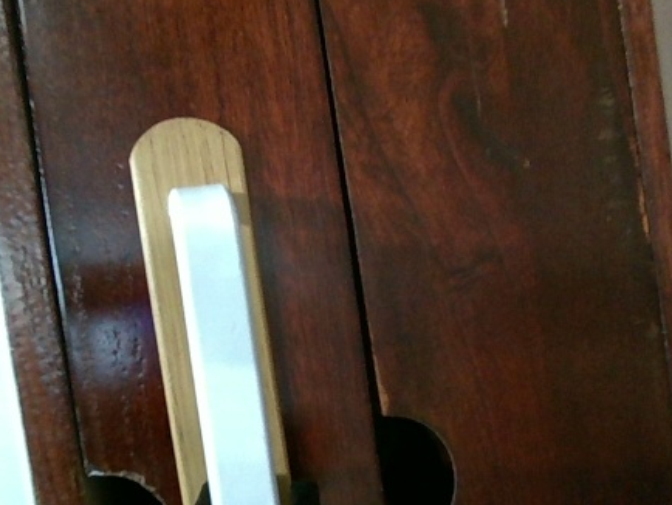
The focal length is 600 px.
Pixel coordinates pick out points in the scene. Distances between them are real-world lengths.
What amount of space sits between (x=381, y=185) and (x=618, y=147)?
0.079 m

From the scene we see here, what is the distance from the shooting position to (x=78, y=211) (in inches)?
5.99

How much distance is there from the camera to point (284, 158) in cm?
16.6

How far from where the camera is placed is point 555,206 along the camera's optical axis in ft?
0.617

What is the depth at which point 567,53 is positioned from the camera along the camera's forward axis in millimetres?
192

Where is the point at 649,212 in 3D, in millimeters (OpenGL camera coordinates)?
(99, 12, -197)

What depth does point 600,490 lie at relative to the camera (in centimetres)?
18.8

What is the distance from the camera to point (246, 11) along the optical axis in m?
0.166

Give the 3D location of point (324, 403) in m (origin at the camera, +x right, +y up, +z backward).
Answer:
(-0.003, -0.042, -0.165)

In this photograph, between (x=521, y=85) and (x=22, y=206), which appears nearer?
(x=22, y=206)

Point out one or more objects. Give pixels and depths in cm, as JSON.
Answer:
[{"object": "pale wood strip", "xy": [186, 160], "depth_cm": 15.7}]

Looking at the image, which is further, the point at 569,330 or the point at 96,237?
the point at 569,330

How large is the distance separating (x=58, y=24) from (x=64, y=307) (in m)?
0.073

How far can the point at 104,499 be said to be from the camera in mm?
151

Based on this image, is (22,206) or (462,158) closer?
(22,206)

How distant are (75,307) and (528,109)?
0.467 feet

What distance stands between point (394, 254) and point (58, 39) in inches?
4.17

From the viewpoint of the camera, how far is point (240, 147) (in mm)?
163
